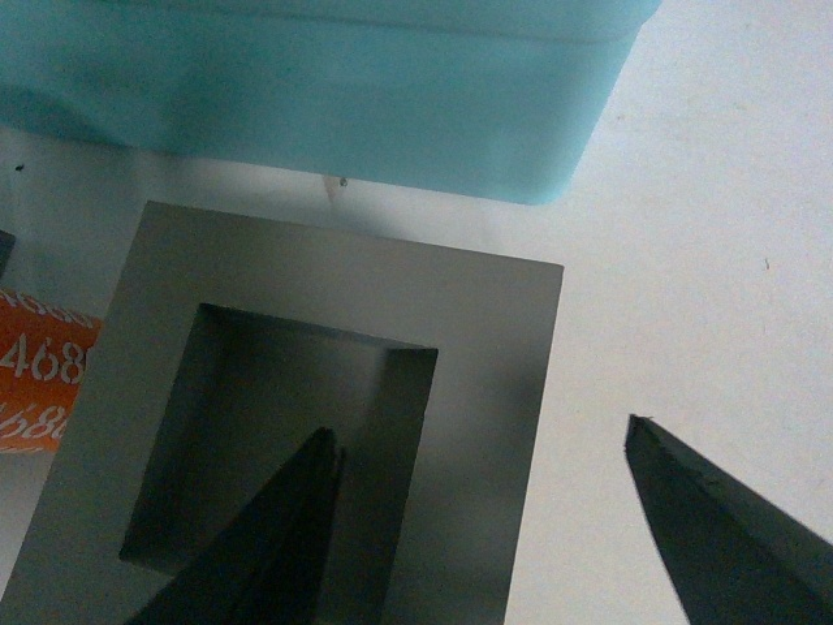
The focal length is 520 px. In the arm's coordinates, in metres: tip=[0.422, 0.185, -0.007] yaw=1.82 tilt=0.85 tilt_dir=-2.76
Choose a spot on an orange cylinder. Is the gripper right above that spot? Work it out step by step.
Orange cylinder: at (39, 378)
Going straight down, the gripper lands at: (457, 434)
Gap right in the image ≈ -0.112 m
Gap up in the image ≈ 0.016 m
Image right, in the arm's axes = (cos(yaw), sin(yaw)) = (cos(1.82), sin(1.82)) = (-0.247, 0.969)
Image up, in the arm's axes = (-sin(yaw), cos(yaw)) = (-0.969, -0.247)
Move = gap right × image right + gap up × image up = -0.112 × (-0.247, 0.969) + 0.016 × (-0.969, -0.247) = (0.012, -0.112) m
Target = tip + move = (0.422, 0.185) + (0.012, -0.112) = (0.434, 0.073) m
Distance to move = √(0.012² + (-0.112)²) = 0.113 m
Lined up (within 0.02 m)? 0.113 ≥ 0.02, so no
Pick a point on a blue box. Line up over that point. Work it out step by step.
Blue box: at (327, 91)
Going straight down, the gripper lands at: (457, 434)
Gap right in the image ≈ -0.033 m
Gap up in the image ≈ 0.089 m
Image right, in the arm's axes = (cos(yaw), sin(yaw)) = (cos(1.82), sin(1.82)) = (-0.247, 0.969)
Image up, in the arm's axes = (-sin(yaw), cos(yaw)) = (-0.969, -0.247)
Move = gap right × image right + gap up × image up = -0.033 × (-0.247, 0.969) + 0.089 × (-0.969, -0.247) = (-0.078, -0.054) m
Target = tip + move = (0.422, 0.185) + (-0.078, -0.054) = (0.344, 0.131) m
Distance to move = √((-0.078)² + (-0.054)²) = 0.095 m
Already lined up (within 0.02 m)? 0.095 ≥ 0.02, so no
